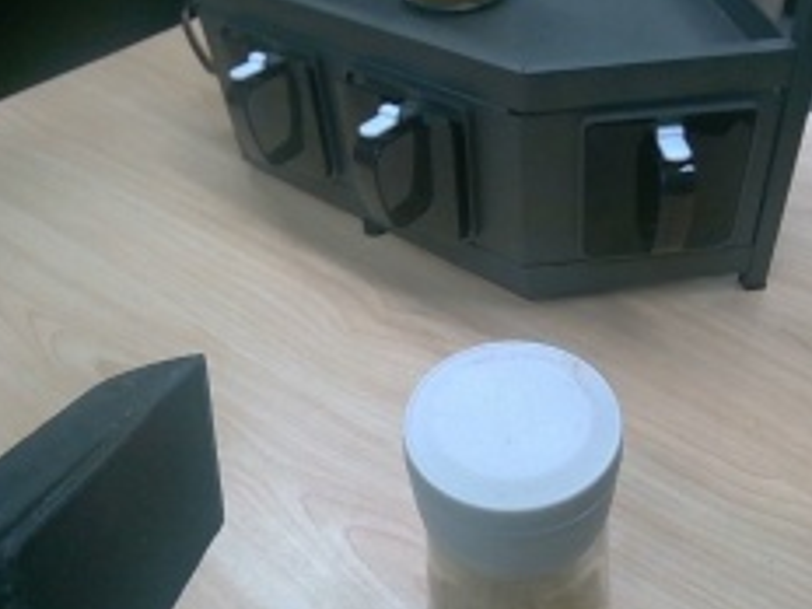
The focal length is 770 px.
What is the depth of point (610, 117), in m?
0.41
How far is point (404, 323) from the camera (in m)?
0.48
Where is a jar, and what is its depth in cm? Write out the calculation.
Pixel: (516, 411)
Edges: (428, 533), (603, 533)
Size in the image = 603 - 428 = 175 px
True size ≈ 5.7 cm
Distance from the camera = focal length * true size / size in the image = 770 * 5.7 / 175 = 25.1 cm
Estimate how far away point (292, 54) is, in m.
0.48
